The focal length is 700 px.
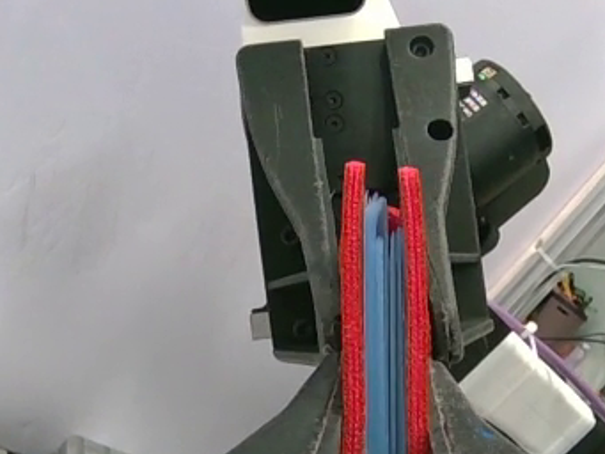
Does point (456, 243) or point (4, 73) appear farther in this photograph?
point (4, 73)

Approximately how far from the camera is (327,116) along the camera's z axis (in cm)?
23.2

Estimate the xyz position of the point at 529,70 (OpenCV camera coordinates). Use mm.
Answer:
(221, -153, 670)

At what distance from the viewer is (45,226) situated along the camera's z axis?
0.60 meters

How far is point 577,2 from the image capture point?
651 mm

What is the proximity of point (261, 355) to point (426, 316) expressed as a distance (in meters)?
0.62

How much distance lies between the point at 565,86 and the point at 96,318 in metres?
0.51

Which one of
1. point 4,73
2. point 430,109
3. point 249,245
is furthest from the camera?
point 249,245

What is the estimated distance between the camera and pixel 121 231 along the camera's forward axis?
625 millimetres

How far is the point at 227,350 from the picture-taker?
2.348 ft

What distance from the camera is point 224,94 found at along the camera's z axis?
59.3 cm

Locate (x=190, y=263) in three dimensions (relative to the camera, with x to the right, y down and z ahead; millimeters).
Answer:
(-101, 34, 658)

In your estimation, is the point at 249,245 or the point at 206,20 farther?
the point at 249,245

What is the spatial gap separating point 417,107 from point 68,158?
0.43 m

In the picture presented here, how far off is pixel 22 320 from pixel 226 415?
0.23 metres

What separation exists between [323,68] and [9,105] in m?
0.39

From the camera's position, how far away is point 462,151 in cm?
22.0

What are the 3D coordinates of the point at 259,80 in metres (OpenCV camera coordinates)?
(-0.012, -0.045, 0.222)

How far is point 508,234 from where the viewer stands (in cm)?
75.1

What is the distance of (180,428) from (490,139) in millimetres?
557

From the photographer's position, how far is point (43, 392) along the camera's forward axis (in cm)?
68.0

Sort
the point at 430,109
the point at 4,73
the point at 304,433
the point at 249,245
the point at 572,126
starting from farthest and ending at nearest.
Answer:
the point at 572,126 → the point at 249,245 → the point at 4,73 → the point at 430,109 → the point at 304,433

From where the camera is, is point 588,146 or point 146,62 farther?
point 588,146
